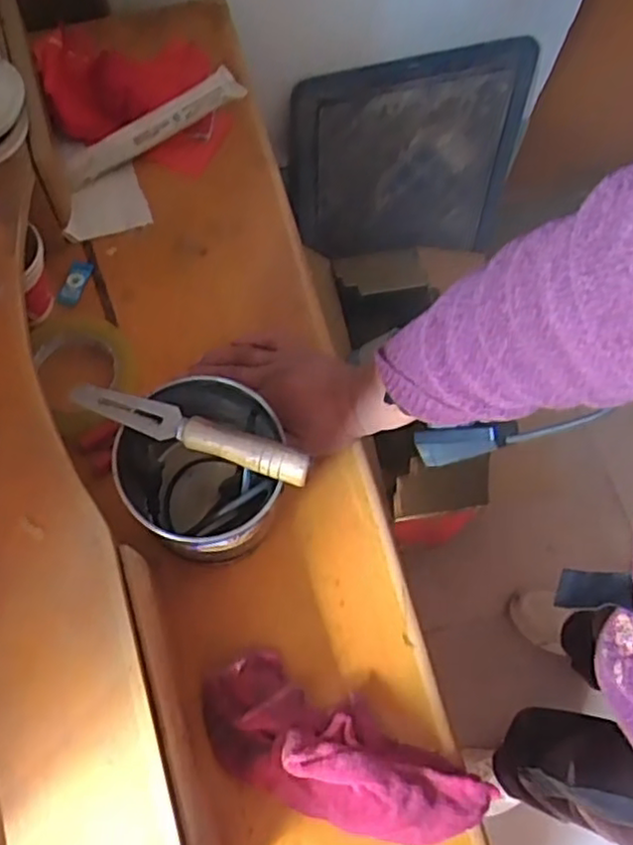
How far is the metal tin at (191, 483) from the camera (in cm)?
49.4
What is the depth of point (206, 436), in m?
0.422
